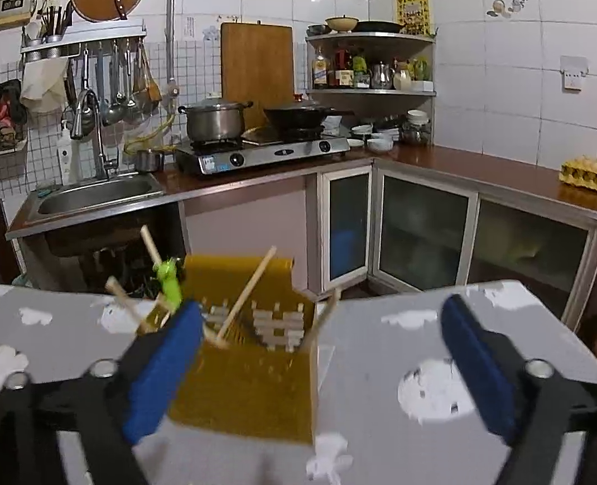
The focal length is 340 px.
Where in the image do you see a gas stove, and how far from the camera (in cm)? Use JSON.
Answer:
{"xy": [263, 155], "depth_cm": 131.3}

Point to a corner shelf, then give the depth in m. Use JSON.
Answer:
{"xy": [369, 66], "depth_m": 1.822}

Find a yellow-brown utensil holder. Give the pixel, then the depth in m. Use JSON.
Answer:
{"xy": [246, 373], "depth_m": 0.268}

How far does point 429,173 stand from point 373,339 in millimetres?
1075

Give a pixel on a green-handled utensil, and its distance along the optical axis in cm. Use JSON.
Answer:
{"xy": [168, 281], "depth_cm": 32.0}

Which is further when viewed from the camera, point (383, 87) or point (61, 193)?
point (383, 87)

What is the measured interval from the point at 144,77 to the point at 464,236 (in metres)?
1.553

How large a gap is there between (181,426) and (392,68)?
197.4 centimetres

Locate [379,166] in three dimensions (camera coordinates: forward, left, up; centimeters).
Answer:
(154.4, -37.7, 35.0)

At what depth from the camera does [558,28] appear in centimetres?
102.7

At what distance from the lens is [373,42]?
169.0 cm

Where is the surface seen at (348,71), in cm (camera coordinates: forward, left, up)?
(174.5, -27.4, 95.2)

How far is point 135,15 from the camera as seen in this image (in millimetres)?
1217

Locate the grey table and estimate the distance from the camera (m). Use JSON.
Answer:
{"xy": [403, 462], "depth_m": 0.270}

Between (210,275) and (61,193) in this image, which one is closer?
(210,275)

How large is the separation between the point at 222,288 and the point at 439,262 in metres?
1.325

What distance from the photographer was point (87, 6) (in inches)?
41.46

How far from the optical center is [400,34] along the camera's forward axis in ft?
5.122

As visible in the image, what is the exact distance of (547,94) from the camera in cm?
122.0

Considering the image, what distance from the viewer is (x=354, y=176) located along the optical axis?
154.1cm

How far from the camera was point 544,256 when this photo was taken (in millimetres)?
1028

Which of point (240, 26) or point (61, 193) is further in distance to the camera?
point (240, 26)

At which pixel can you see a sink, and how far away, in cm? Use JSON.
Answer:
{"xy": [96, 194], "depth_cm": 114.1}
